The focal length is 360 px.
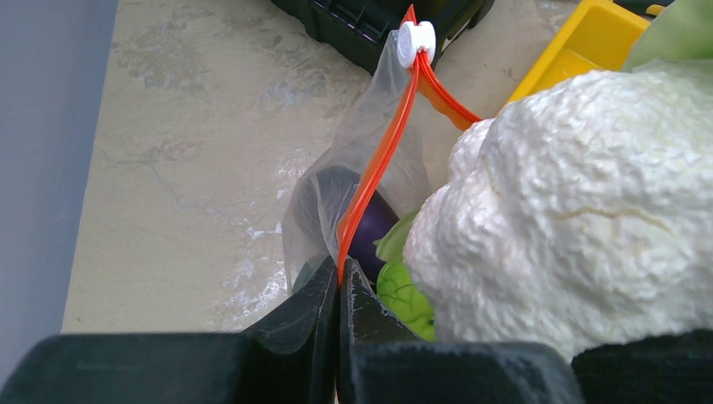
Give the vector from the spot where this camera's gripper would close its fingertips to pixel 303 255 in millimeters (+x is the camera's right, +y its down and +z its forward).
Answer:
(-50, 27, 213)

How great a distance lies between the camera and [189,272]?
36.5cm

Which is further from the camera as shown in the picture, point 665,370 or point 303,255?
point 303,255

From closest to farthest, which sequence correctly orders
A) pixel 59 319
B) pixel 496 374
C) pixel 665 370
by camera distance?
pixel 496 374, pixel 665 370, pixel 59 319

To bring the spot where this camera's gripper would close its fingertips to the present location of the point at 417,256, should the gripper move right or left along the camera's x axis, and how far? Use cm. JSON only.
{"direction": "right", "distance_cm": 2.4}

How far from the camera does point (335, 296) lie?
4.04 inches

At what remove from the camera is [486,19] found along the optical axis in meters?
0.43

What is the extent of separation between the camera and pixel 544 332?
7.5cm

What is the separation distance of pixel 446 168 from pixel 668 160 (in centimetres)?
32.4

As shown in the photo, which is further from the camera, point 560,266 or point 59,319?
point 59,319

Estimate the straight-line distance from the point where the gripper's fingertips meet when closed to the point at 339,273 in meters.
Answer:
0.03

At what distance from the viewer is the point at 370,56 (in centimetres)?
36.2

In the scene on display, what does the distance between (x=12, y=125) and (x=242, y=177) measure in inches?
9.77

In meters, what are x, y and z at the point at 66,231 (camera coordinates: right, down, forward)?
(-0.314, 0.029, 0.383)

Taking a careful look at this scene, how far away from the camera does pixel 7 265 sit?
349 mm

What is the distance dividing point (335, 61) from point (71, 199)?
33.0 cm

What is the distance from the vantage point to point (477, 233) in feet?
0.28

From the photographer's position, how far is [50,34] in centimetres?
41.8

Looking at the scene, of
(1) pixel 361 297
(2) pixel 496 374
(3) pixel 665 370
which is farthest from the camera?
(1) pixel 361 297

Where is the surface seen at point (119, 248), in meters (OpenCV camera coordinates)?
(-0.252, 0.047, 0.375)

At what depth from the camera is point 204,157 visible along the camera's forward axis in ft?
1.30

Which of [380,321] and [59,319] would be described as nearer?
[380,321]

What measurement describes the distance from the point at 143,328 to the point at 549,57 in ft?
1.55

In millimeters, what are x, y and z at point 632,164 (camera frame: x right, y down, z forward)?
(48, -7, 64)

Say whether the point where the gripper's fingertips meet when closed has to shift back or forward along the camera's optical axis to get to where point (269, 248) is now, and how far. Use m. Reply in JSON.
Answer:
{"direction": "forward", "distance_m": 0.220}

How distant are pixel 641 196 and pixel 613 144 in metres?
0.01

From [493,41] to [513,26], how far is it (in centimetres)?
3.3
